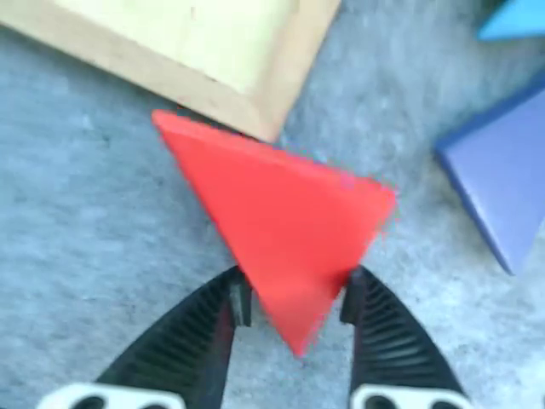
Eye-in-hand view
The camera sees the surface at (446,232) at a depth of 4.8 inches.
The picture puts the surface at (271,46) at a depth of 3.8 inches.
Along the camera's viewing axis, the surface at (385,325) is 3.8 inches out.
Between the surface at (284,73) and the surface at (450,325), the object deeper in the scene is the surface at (450,325).
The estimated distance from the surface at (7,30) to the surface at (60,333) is 4.1 inches.
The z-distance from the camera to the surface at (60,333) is 5.7 inches.
